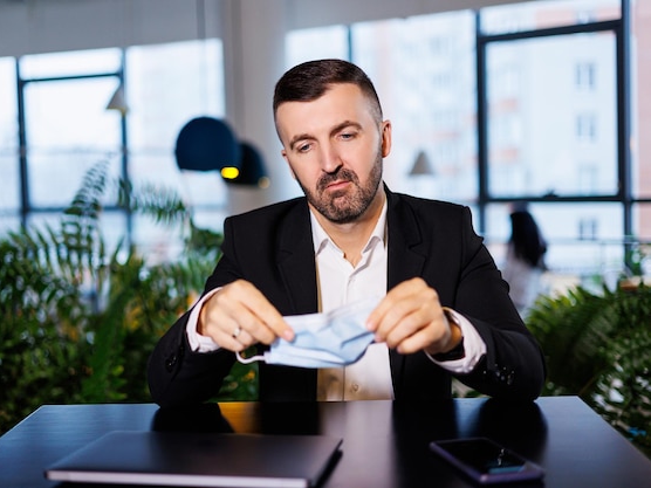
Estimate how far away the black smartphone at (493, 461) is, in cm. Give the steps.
Edges: (429, 444), (543, 476)
Real size parallel to the image plane ≈ 16.8 cm
Size in pixels = √((543 - 429)² + (476 - 444)²) = 118 px
Focal length ≈ 880 px
Depth = focal length · real size / size in pixels = 880 · 16.8 / 118 = 125.3 cm
